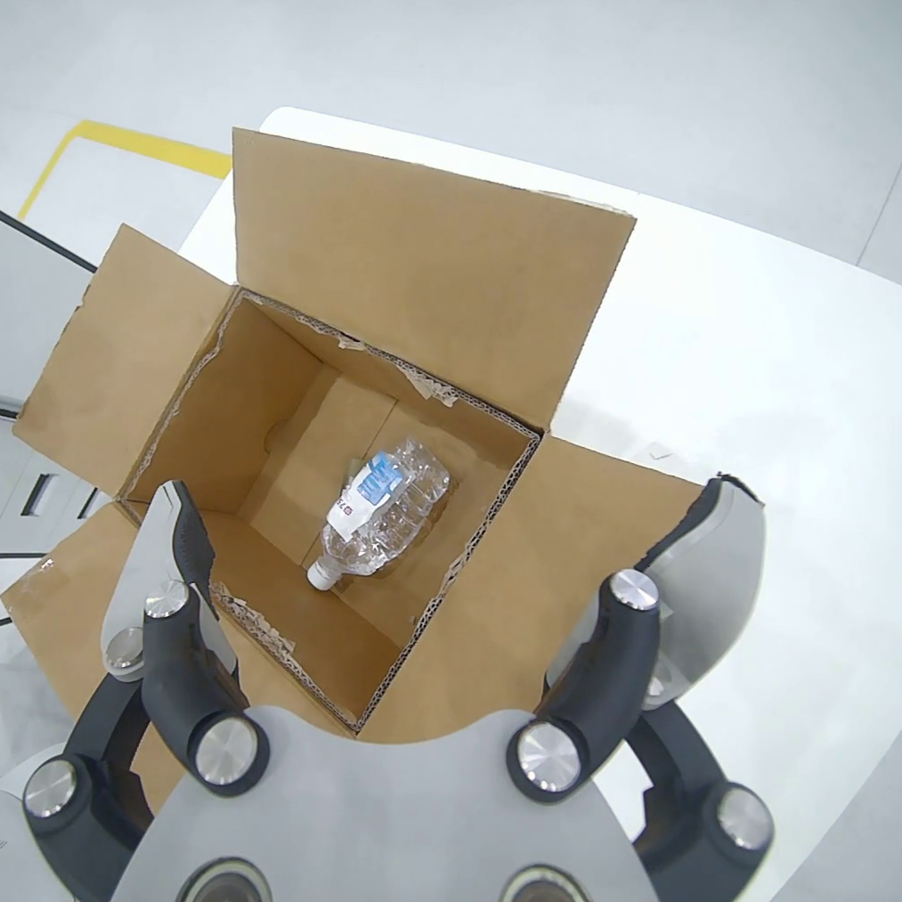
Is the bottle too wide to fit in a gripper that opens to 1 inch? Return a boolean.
True

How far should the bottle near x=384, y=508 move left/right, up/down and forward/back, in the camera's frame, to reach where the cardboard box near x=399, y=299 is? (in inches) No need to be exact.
Right 1 inch; up 7 inches; back 5 inches

